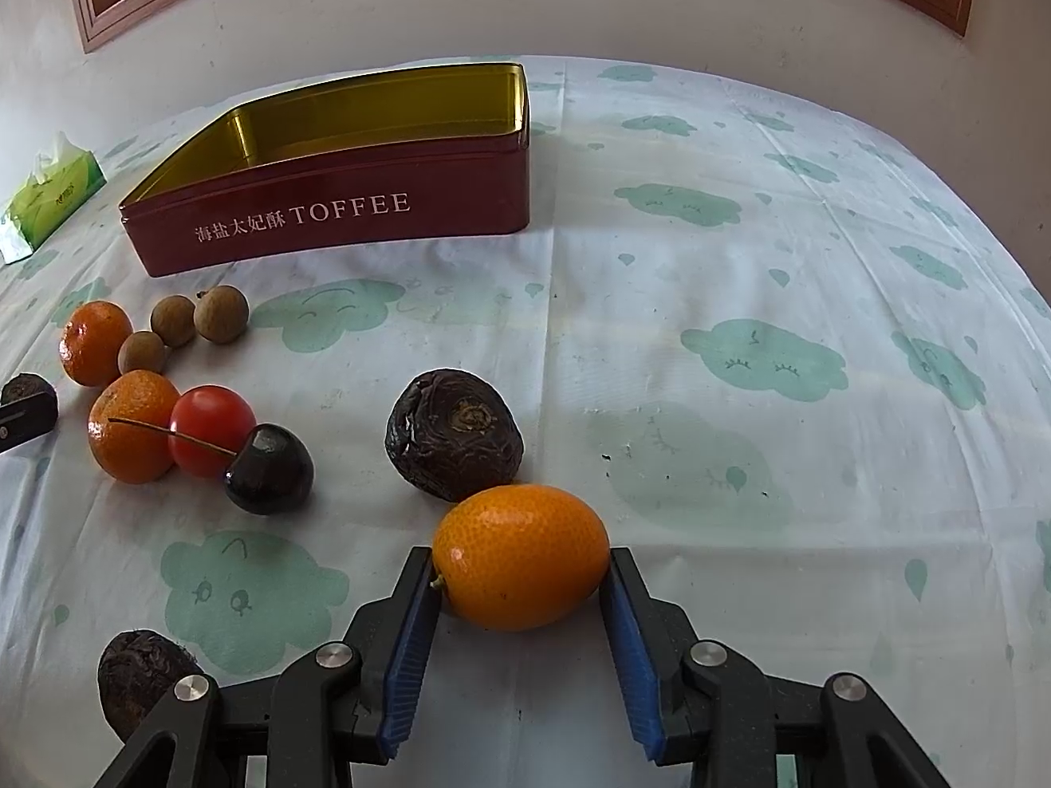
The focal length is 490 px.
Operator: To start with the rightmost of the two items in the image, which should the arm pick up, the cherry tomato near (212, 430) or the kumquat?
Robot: the kumquat
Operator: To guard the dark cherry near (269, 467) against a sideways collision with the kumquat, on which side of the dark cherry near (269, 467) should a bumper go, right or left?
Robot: right
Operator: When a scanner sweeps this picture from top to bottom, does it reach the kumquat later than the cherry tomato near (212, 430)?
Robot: yes
